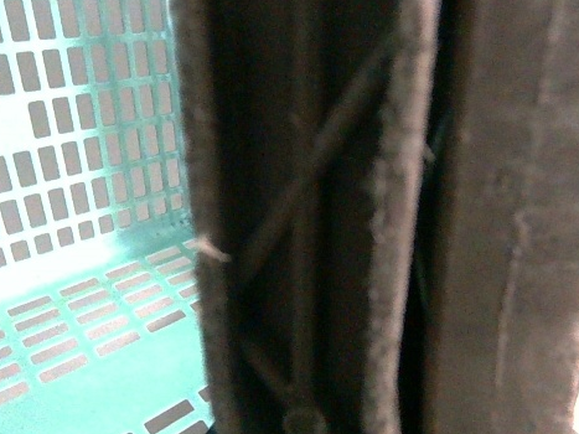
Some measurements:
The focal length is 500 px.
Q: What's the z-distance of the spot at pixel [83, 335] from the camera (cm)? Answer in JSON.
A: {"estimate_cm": 28.1}
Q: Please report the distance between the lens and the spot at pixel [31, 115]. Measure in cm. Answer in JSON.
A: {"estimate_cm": 27.1}
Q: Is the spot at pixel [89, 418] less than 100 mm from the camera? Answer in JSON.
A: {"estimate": false}
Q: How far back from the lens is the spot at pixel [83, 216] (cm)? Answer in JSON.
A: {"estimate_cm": 30.8}
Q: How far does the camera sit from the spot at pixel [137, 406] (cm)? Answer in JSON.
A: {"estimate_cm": 24.8}
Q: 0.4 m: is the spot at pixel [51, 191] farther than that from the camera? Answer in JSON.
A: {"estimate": false}
